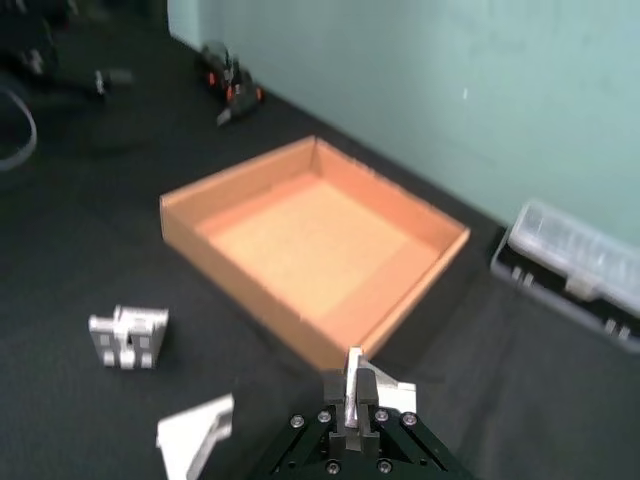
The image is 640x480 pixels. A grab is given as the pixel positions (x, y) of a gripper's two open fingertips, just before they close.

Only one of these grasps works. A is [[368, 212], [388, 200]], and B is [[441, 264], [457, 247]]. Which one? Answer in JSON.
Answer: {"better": "A", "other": "finger_hits_object"}

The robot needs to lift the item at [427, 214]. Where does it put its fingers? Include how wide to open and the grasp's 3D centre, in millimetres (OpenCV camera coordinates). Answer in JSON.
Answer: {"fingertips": [[379, 305], [419, 331]], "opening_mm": 37, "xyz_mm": [64, 63, 318]}

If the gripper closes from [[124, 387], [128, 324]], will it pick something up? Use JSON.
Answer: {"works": true}

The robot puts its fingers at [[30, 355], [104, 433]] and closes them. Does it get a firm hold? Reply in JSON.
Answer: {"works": false, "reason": "misses"}

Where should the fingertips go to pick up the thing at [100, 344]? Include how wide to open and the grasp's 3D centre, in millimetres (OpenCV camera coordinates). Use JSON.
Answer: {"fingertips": [[97, 318], [161, 391]], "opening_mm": 69, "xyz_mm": [-120, 70, 245]}

